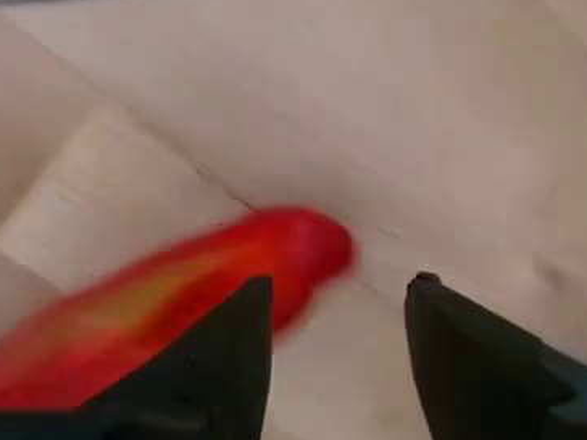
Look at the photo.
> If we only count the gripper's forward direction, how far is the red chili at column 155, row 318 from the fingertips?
Approx. 0.9 centimeters
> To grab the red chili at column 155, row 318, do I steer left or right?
Left
